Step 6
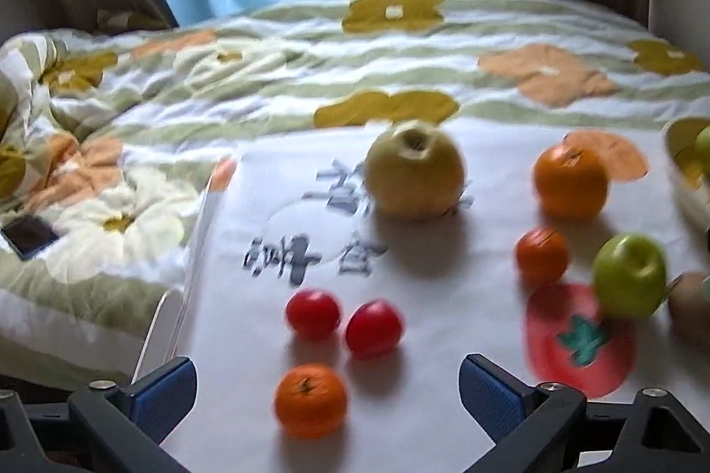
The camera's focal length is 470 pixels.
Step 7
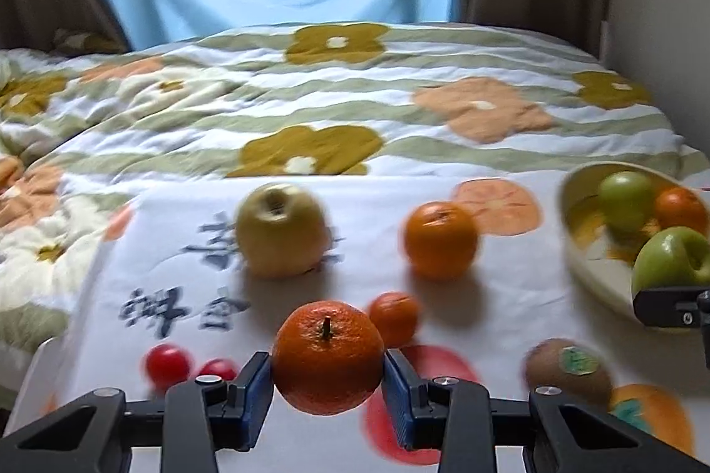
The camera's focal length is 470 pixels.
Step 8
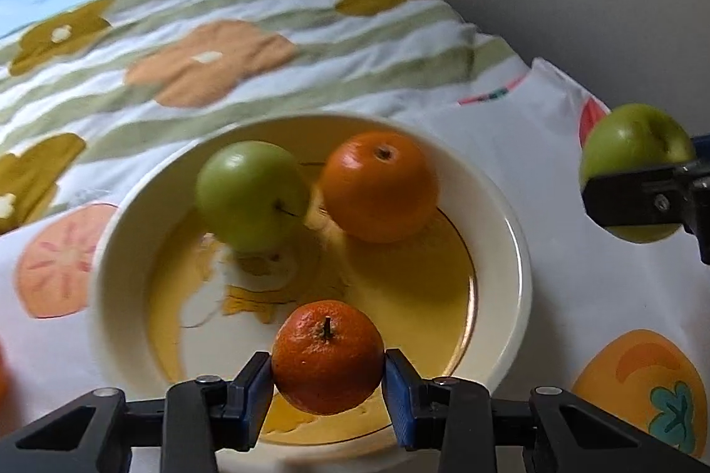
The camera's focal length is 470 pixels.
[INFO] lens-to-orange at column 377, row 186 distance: 8.2 in.
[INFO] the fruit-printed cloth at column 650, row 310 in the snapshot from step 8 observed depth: 8.2 in.
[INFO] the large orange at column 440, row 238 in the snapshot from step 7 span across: 2.2 in.
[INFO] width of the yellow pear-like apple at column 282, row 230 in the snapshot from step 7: 2.6 in.
